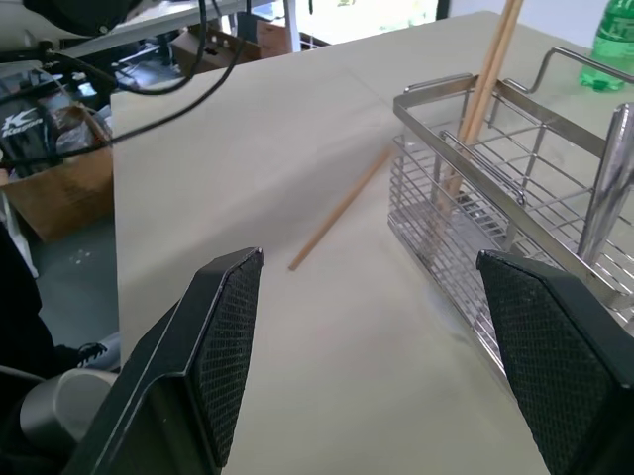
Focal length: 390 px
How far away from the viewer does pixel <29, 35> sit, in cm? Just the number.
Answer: 25.7
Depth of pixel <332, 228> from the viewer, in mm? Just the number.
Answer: 394
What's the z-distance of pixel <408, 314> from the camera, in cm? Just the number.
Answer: 31.5
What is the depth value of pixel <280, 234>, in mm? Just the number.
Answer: 394
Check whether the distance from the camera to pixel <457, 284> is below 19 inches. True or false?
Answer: True.
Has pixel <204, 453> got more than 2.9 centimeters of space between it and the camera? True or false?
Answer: True.
